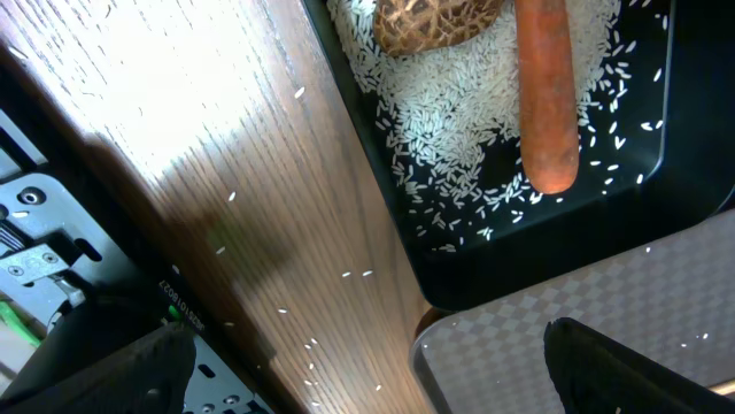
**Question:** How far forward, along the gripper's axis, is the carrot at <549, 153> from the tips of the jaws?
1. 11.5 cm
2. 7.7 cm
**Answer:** 1

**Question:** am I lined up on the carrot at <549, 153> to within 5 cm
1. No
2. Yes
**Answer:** 1

